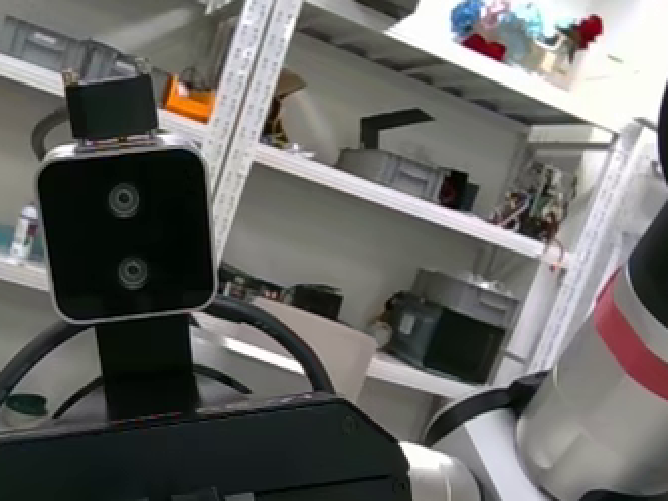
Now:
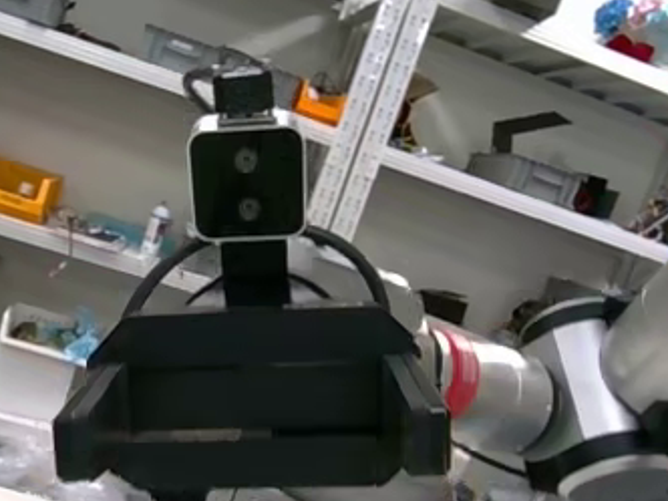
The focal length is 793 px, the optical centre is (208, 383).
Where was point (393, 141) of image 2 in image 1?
[264, 138]
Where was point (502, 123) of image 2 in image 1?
[368, 119]
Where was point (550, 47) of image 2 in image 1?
[411, 45]
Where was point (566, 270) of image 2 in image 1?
[434, 262]
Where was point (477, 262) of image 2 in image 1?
[351, 256]
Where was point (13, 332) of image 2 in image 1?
out of view
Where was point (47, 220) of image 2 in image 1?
out of view
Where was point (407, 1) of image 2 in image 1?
out of view
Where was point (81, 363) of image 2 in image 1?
out of view
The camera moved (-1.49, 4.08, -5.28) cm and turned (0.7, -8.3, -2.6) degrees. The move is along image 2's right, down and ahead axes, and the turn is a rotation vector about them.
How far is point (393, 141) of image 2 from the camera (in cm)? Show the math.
In image 1: (264, 138)
Lens distortion: small
Corrected for the turn = (264, 138) rotated by (-0.7, 8.3, 2.6) degrees = (392, 149)
Disparity in y = 149 - 141 = 8 px, too small to triangulate
Depth ≈ 272.6 cm
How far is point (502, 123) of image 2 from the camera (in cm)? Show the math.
In image 1: (368, 119)
Lens distortion: small
Corrected for the turn = (368, 119) rotated by (-0.7, 8.3, 2.6) degrees = (503, 129)
Disparity in y = 129 - 123 = 6 px, too small to triangulate
Depth ≈ 286.2 cm
